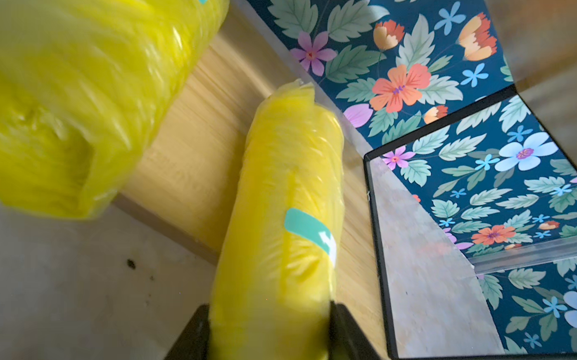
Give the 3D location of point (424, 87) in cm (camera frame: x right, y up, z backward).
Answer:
(19.6, 12.7, -40.3)

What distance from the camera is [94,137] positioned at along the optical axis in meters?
0.062

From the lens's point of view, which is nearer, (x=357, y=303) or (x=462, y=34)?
(x=357, y=303)

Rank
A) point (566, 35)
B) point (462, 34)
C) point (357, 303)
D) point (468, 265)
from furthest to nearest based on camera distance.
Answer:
point (468, 265), point (462, 34), point (357, 303), point (566, 35)

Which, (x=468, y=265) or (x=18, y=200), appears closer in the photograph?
(x=18, y=200)

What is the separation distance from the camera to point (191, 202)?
134 millimetres

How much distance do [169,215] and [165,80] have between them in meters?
0.058

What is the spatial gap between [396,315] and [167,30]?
12.00 inches

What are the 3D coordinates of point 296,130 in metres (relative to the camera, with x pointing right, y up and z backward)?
(0.003, 0.023, -0.135)

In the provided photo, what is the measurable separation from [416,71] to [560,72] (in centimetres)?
23.7

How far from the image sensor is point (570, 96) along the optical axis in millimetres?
164

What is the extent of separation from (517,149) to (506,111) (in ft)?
0.317

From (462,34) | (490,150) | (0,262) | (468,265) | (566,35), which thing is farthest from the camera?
(468,265)

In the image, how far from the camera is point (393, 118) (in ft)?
1.457

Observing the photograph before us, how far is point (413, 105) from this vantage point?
426mm

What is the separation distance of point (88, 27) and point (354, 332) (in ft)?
0.345

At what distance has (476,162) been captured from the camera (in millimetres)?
516

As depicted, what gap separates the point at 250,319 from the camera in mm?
81

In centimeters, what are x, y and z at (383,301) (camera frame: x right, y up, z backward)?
(8.0, -9.7, -24.8)

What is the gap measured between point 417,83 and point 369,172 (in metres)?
0.160

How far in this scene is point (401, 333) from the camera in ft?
0.934

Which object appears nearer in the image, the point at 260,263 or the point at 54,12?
the point at 54,12

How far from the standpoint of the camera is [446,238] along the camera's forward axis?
2.024 feet
